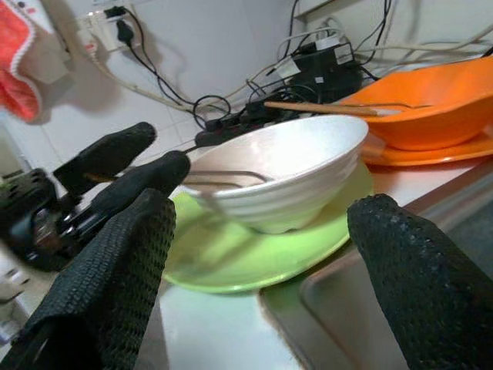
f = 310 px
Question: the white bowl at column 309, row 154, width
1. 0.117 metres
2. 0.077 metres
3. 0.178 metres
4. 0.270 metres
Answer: 1.

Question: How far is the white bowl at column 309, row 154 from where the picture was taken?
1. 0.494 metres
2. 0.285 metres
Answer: 2.

